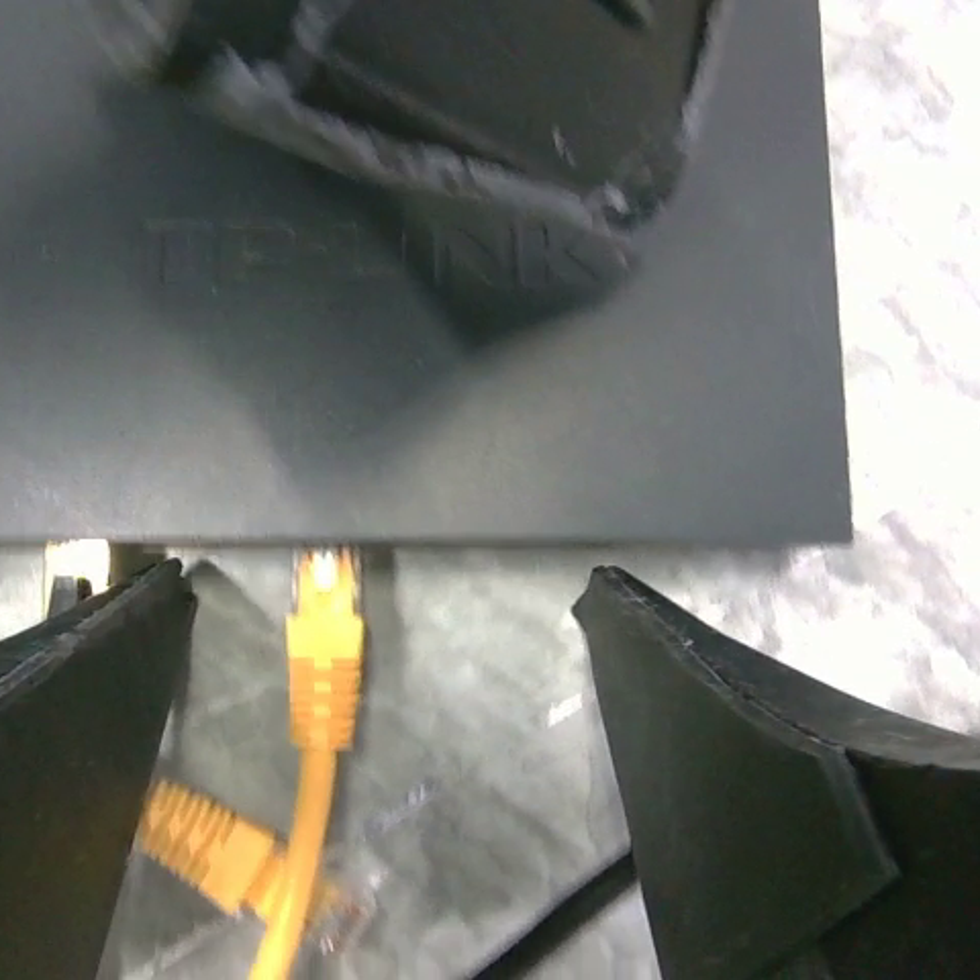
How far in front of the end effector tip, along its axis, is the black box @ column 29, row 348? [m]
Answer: 0.02 m
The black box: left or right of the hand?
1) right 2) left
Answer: 2)
